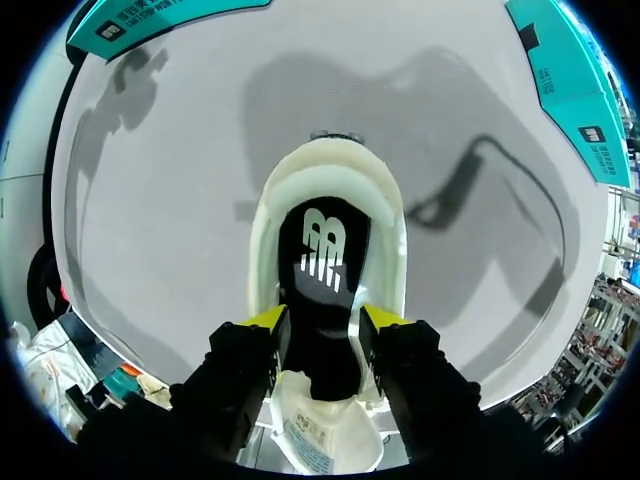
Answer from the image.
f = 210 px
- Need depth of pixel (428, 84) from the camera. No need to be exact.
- about 15 centimetres
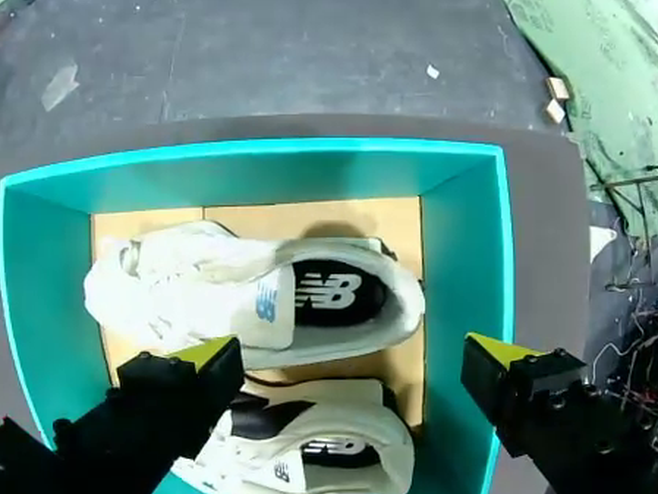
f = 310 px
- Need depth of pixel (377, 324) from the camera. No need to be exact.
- about 22 centimetres
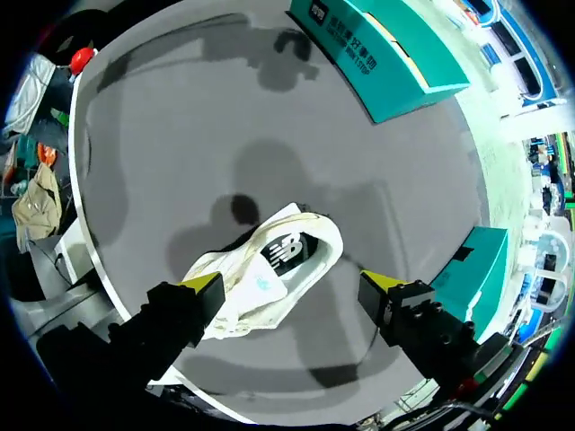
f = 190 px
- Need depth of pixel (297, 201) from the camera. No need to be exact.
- about 29 centimetres
